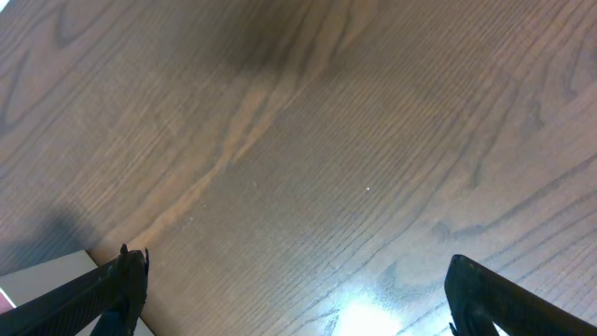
Input: How deep is the white box at pixel (37, 281) relative to the fingertips, in the gripper's pointing direction? Give it in m.
Output: ~0.139 metres.
Input: Where does the white box at pixel (37, 281) sit laterally compared with the fingertips? Give it in m.
Output: 0.245 metres left.
Input: What's the tool-frame vertical offset between the gripper's line and the white box at pixel (37, 281)? Give it in m.
Output: 0.145 metres down.
